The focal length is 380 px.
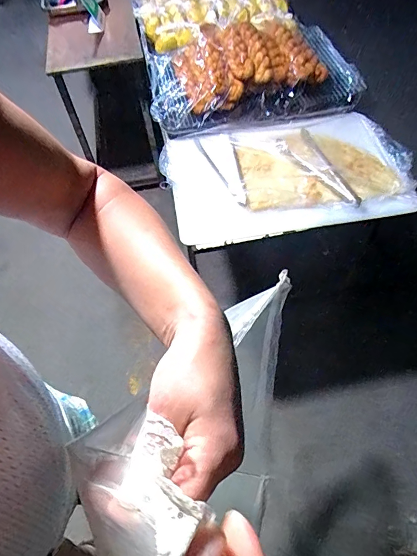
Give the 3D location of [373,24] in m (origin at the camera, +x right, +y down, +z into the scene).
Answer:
(0.392, -0.602, 0.911)

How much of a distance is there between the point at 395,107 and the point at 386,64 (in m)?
0.186

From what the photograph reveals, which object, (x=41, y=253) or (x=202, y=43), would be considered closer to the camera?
(x=202, y=43)

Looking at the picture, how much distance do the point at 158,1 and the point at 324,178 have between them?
0.970 meters

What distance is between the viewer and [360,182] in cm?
99.2

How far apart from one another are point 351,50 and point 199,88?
17.60 inches

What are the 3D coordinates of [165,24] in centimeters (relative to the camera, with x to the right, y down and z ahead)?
(-14.8, -86.8, 131.2)

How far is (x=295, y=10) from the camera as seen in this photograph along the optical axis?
1.289 metres

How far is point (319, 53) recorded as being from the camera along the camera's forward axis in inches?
47.86

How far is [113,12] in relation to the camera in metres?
1.609

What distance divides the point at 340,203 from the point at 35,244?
53.67 inches

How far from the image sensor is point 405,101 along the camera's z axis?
3.740ft

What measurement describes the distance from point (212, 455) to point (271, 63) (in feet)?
3.889

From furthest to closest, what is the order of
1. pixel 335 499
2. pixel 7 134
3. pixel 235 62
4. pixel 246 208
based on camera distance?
pixel 335 499, pixel 235 62, pixel 246 208, pixel 7 134

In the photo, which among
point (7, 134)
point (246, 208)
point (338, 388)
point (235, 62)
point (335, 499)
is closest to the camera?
point (7, 134)

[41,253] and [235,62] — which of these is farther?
[41,253]

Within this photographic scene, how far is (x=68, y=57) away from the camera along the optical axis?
1393 millimetres

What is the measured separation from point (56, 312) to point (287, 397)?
1045 mm

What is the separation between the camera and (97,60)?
1.399 m

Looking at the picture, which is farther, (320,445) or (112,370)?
(112,370)

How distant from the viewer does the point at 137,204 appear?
15.73 inches

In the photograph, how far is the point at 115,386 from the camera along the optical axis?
1.568 metres

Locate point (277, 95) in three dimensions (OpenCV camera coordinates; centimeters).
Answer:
(20.4, -53.6, 112.8)
